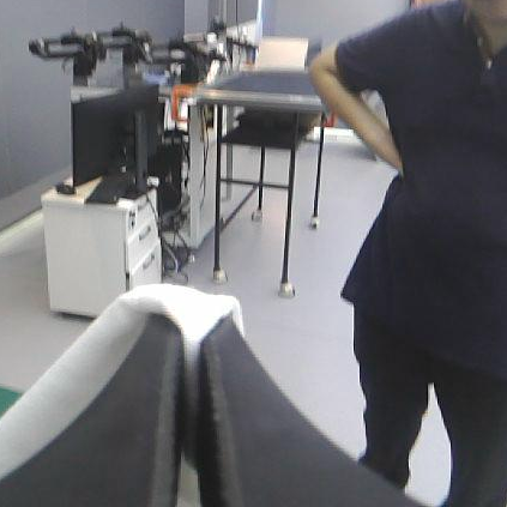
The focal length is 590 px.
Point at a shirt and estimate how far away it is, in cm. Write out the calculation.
Pixel: (460, 267)
Edge pixels: (451, 1), (451, 361)
Apparent size = 361 − 1 = 360 px
Actual size ≈ 65.8 cm
Depth = focal length × actual size / apparent size = 590 × 65.8 / 360 = 107.8 cm
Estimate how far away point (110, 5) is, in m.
4.487
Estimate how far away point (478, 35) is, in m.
0.939
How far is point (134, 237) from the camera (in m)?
2.547
